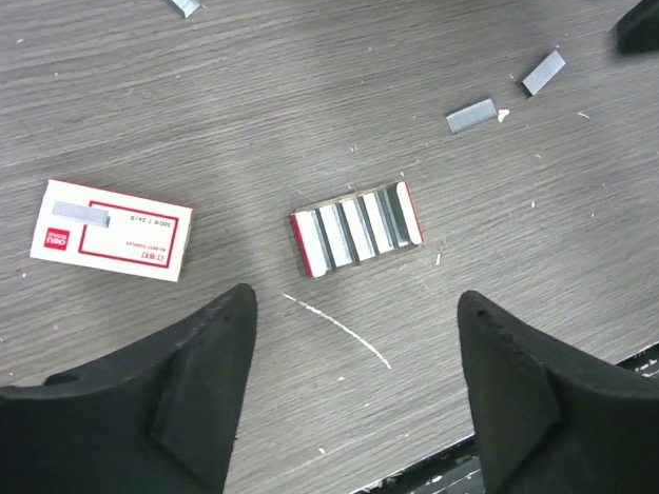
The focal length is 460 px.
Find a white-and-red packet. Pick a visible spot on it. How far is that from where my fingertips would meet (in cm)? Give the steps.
Where the fingertips would meet: pixel (353, 298), depth ≈ 14.9 cm
White-and-red packet: pixel (105, 230), depth ≈ 22.5 cm
Forward = object depth − fingertip depth = 22.5 − 14.9 = 7.6 cm
Right of the fingertips ≈ -12.4 cm
Down from the fingertips ≈ -2.5 cm
Distance = √(forward² + right² + down²) = √(7.6² + (-12.4)² + (-2.5)²) = 14.8 cm
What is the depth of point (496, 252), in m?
0.297
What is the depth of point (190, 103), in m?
0.248
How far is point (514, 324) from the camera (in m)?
0.106
